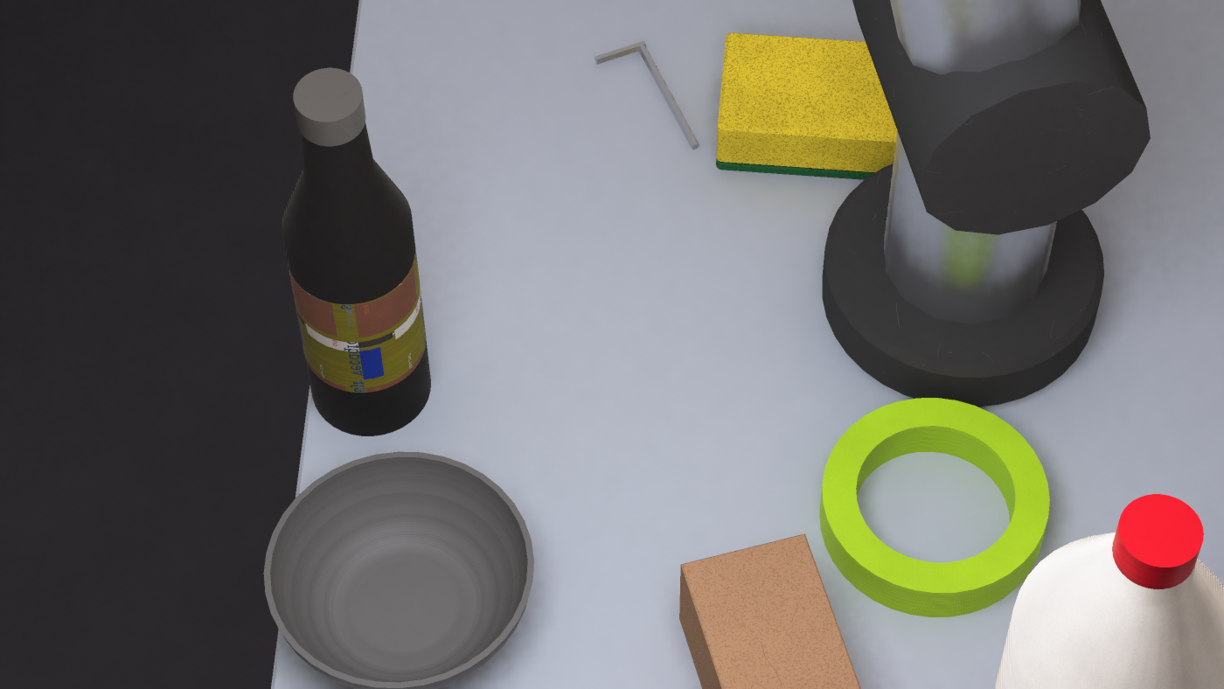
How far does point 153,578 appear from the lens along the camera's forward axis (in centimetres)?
214.0

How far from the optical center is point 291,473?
2.192 meters

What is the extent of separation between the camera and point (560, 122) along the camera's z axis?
1479 millimetres

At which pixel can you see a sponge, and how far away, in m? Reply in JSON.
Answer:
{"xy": [803, 108], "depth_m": 1.436}

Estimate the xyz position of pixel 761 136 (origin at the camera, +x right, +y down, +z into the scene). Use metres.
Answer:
(0.078, -0.108, 1.433)

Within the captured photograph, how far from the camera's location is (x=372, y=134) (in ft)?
4.842

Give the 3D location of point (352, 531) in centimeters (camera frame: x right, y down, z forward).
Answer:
(-12.4, 8.9, 132.6)

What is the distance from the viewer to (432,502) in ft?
4.356

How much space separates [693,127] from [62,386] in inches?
36.14

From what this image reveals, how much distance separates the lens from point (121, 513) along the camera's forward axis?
2.172 metres

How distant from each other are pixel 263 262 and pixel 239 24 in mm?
263

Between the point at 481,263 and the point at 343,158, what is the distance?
227mm

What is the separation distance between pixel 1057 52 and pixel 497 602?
366 millimetres

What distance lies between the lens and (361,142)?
121.1 centimetres

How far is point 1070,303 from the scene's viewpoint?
1.368m

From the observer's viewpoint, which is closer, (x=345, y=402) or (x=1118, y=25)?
(x=345, y=402)

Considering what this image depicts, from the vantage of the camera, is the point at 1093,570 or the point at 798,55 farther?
the point at 798,55

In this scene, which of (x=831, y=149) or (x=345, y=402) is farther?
(x=831, y=149)
